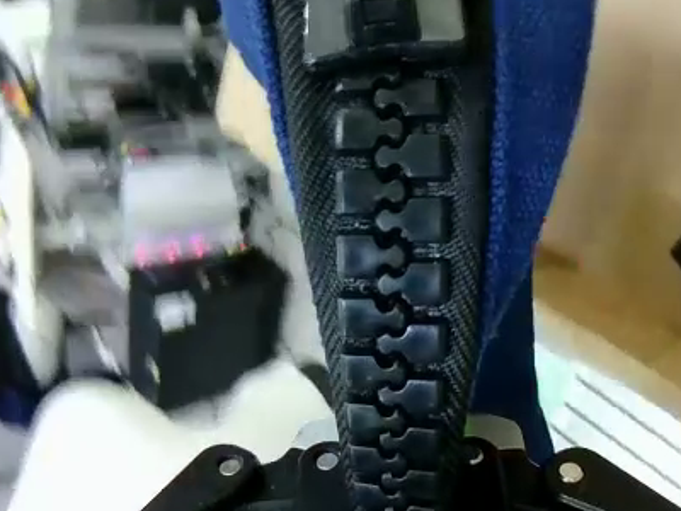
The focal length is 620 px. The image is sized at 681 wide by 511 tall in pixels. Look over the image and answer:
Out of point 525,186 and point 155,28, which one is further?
point 155,28

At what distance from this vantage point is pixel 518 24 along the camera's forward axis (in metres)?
0.073

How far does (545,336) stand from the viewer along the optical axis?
11.04 inches

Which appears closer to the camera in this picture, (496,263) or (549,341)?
(496,263)

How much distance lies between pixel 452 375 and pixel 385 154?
3.0 cm

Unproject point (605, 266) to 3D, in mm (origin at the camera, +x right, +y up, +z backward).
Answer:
(150, -7, -333)

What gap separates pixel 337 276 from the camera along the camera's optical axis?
0.250 ft

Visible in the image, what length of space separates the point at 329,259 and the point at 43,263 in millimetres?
2242

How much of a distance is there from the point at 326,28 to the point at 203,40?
189.8 centimetres

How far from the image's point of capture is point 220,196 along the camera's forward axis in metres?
2.094

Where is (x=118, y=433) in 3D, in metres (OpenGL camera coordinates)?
(-0.149, -0.119, -0.389)

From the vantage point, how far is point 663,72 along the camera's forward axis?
28.6 cm

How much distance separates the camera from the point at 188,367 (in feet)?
6.250

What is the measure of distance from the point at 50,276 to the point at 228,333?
2.361ft

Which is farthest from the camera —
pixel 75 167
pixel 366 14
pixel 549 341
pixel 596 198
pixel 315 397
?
pixel 75 167

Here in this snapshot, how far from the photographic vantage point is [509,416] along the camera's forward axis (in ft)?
0.408

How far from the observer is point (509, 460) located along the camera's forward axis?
0.104m

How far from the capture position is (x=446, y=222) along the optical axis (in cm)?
7.3

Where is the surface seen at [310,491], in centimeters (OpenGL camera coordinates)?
(-0.5, -4.1, -10.2)

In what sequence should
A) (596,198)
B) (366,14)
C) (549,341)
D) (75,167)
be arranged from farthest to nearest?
(75,167)
(596,198)
(549,341)
(366,14)

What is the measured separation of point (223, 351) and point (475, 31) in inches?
77.42

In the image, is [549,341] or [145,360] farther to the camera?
[145,360]

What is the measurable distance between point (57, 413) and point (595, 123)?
41.9 cm
